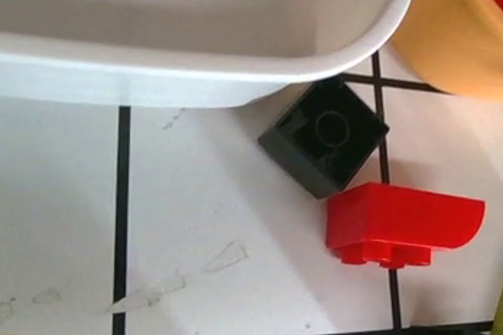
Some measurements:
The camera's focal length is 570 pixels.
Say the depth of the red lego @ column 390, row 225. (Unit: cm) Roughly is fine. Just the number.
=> 19
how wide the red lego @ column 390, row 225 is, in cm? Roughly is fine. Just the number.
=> 3
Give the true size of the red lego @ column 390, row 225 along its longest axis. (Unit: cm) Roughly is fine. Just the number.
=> 5
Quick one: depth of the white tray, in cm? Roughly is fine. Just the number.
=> 19
